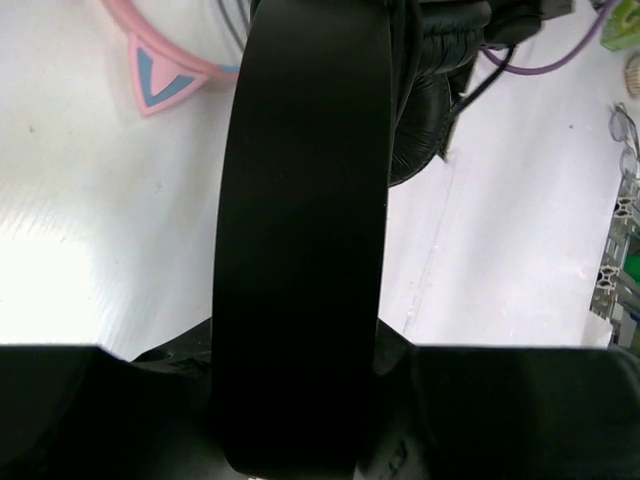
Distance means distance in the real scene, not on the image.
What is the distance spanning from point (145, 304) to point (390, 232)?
22.6 cm

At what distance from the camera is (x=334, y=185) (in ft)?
0.19

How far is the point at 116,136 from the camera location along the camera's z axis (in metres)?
0.26

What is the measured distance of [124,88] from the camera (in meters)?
0.26

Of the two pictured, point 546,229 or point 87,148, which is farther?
point 546,229

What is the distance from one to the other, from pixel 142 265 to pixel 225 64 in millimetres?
159

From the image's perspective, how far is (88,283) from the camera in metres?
0.26

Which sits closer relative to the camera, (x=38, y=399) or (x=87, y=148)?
(x=38, y=399)

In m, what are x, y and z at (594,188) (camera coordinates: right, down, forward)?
(0.417, -0.084, 0.590)

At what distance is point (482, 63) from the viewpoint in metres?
0.45

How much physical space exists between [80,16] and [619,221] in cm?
74.4

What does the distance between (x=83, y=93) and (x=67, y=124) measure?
0.075 ft

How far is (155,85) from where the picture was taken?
0.25m

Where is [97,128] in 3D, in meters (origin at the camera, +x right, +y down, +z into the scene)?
(-0.146, -0.075, 0.255)

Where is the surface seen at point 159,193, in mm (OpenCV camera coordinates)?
(-113, -35, 276)

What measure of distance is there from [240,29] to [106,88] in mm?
109

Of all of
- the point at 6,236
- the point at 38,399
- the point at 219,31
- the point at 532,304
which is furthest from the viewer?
the point at 532,304

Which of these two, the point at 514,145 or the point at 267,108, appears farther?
the point at 514,145

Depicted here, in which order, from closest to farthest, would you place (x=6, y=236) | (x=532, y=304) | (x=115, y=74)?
(x=6, y=236) → (x=115, y=74) → (x=532, y=304)

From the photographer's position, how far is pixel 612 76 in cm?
60.3

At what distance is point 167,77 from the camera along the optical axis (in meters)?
0.25

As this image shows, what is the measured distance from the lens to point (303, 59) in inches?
2.53

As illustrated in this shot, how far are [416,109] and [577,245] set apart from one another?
55.3 centimetres
